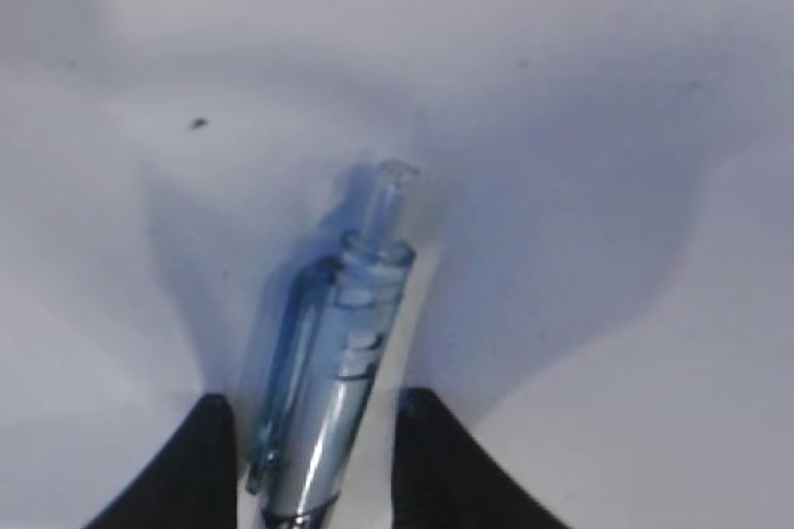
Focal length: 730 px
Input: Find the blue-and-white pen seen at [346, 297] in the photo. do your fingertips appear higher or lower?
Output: lower
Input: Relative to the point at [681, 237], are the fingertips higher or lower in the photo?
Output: lower
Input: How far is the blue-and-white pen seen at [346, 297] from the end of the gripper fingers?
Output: 3 cm
